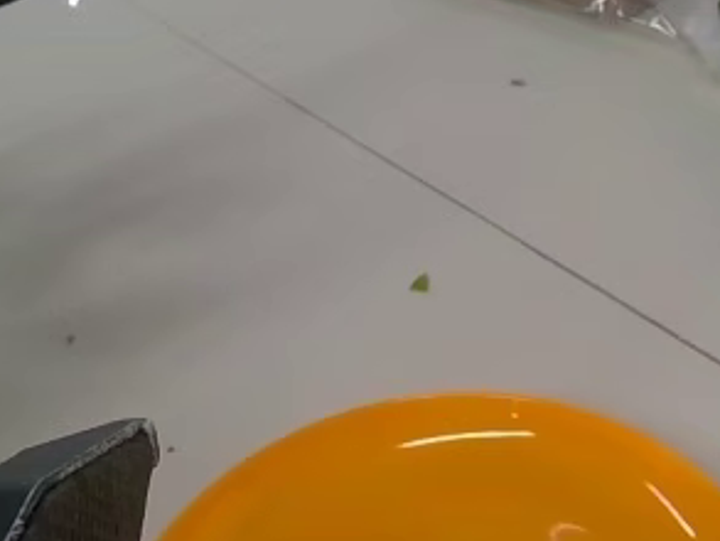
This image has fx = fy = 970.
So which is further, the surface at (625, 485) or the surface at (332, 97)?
surface at (332, 97)
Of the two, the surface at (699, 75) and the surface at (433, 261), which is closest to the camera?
surface at (433, 261)
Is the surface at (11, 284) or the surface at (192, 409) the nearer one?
surface at (192, 409)
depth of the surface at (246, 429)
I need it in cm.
36.8
